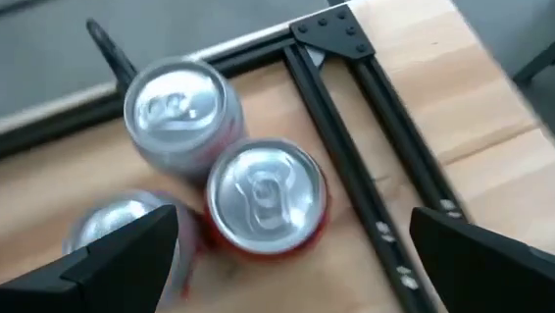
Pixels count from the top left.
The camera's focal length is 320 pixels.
[request] Please tell me the depth of point column 70, row 262 as seen from the camera. In cm, please. A rough figure will do. Digits only.
[reply] 6
[request] If I'm looking through this camera, how far away is point column 98, row 6? In cm, please. A rough figure will do. Digits only.
[reply] 144
[request] How far does the camera sit from point column 157, row 69? In cm, please. A rough figure will do. Digits only.
[reply] 18
[request] Which is closer to the camera if you compare the black frame rail located at column 364, row 174 and point column 510, row 281?
[reply] point column 510, row 281
